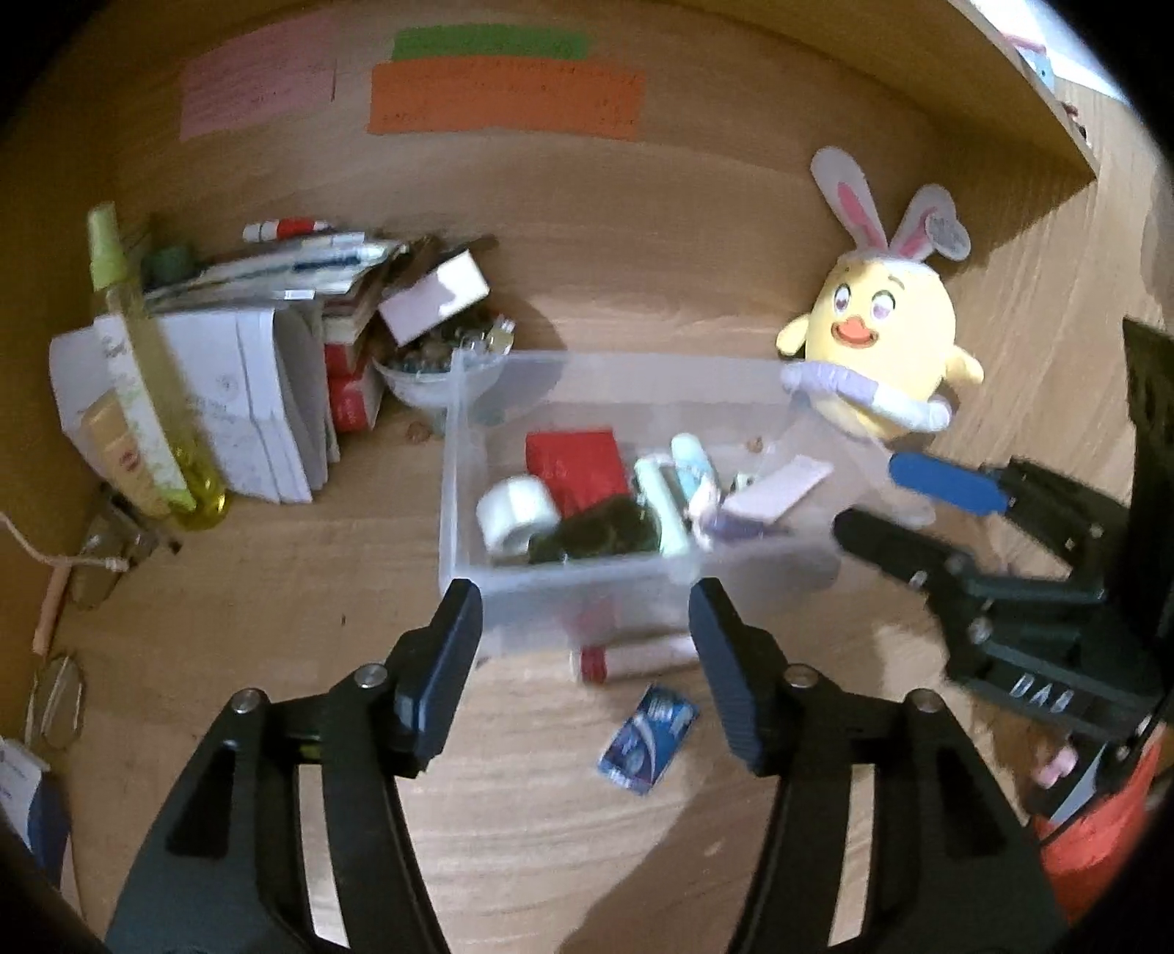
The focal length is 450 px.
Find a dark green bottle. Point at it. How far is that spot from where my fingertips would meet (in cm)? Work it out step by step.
Where the fingertips would meet: at (586, 592), depth ≈ 13.1 cm
Dark green bottle: at (599, 530), depth ≈ 20.6 cm
Forward = object depth - fingertip depth = 20.6 - 13.1 = 7.5 cm
Right of the fingertips ≈ 0.6 cm
Down from the fingertips ≈ -0.9 cm
Straight-line distance = √(forward² + right² + down²) = √(7.5² + 0.6² + (-0.9)²) = 7.6 cm
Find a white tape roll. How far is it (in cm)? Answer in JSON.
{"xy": [516, 512], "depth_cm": 21.0}
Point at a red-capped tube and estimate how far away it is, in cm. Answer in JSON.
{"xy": [635, 657], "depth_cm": 19.8}
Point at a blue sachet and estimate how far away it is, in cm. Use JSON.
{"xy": [646, 737], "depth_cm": 17.4}
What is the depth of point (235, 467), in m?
0.23
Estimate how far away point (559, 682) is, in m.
0.20
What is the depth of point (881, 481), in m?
0.24
